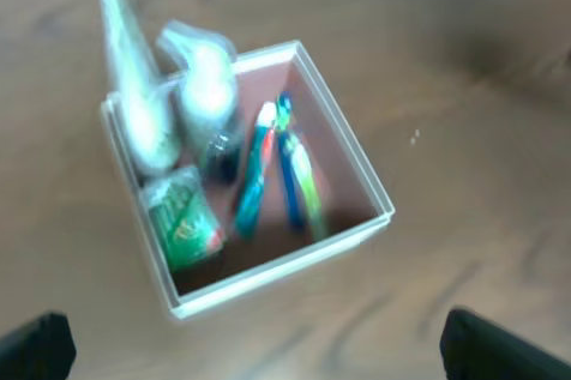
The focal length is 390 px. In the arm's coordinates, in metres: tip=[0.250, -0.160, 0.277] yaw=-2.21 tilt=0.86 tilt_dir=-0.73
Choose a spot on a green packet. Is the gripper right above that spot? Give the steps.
Green packet: at (181, 216)
Spot straight below the gripper: (211, 350)
Error right in the image ~ -0.033 m
Error up in the image ~ 0.117 m
Image right, in the arm's axes = (cos(yaw), sin(yaw)) = (cos(-2.21), sin(-2.21)) = (-0.597, -0.803)
Image up, in the arm's axes = (-sin(yaw), cos(yaw)) = (0.803, -0.597)
Move = error right * image right + error up * image up = -0.033 * (-0.597, -0.803) + 0.117 * (0.803, -0.597) = (0.114, -0.043) m
Target = tip + move = (0.250, -0.160) + (0.114, -0.043) = (0.364, -0.203) m
Distance to move = sqrt(0.114**2 + (-0.043)**2) = 0.122 m
Lined up (within 0.02 m)? 0.122 >= 0.02, so no
